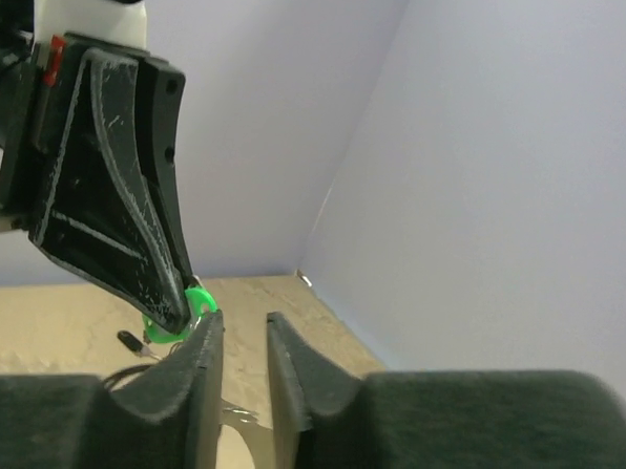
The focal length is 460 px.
I need to center on the green key tag near (201,300). Shift left or right? -> Left.
What's the approach distance from the fingertips to the green key tag near (201,300)? Round it. -> 3 cm.
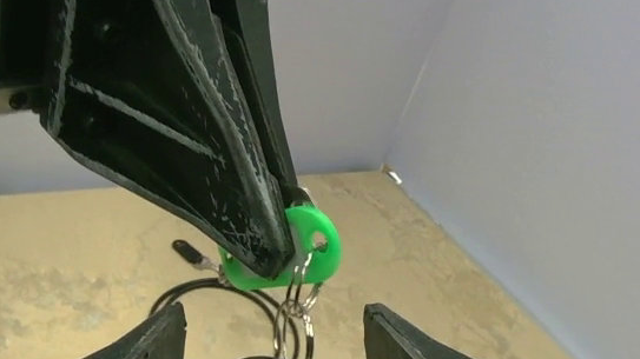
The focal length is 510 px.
What's the approach distance from the fingertips to the green key tag near (308,220)? Round it. -> 1 cm.
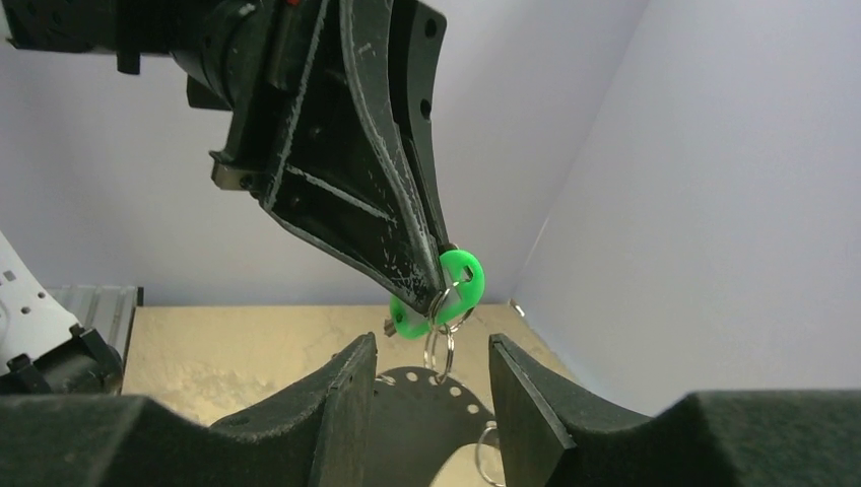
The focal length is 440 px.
What's the approach distance from the fingertips to the green key tag near (461,268)? Round it. -> 2 cm.
